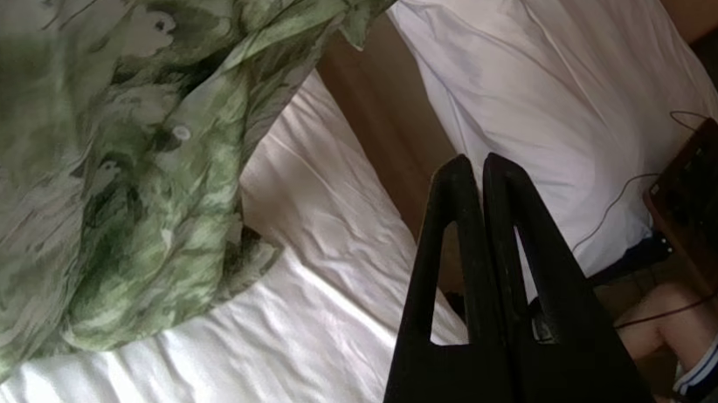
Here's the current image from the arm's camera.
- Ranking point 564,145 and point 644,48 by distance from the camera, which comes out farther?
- Of point 564,145 and point 644,48, the one farther from the camera is point 644,48.
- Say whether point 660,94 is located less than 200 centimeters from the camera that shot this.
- yep
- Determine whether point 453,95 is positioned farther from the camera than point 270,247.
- yep
